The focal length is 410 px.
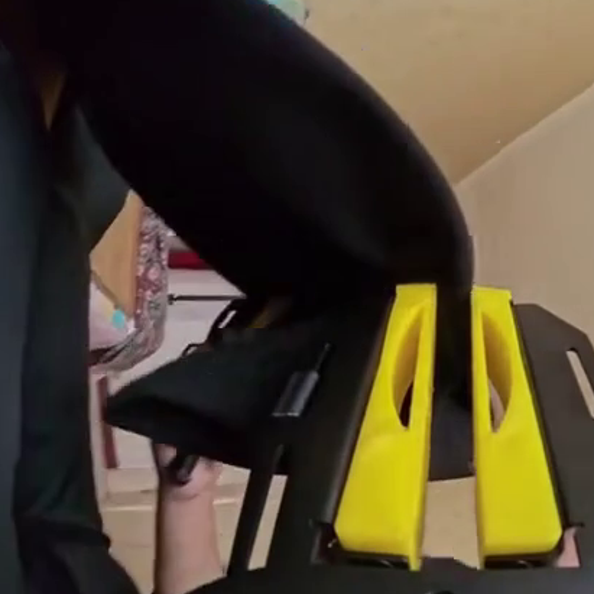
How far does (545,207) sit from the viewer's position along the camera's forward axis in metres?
3.362

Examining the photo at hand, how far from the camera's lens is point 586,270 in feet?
9.488

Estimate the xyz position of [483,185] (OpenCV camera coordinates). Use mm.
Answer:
(2118, -1345, 4325)

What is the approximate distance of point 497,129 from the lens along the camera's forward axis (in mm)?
3481

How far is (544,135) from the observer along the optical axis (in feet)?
10.991

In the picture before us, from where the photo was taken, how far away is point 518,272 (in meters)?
3.770

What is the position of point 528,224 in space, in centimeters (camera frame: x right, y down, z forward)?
(229.5, -76.3, 361.4)

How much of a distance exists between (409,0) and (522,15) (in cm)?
79.9

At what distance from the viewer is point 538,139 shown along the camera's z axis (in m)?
3.422

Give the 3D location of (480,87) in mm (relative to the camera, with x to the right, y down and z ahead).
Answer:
(1418, -1810, 2929)

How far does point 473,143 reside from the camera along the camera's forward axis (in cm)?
379.2

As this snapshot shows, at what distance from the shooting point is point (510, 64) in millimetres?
2585

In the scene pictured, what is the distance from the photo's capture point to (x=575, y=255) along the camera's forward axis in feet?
9.849
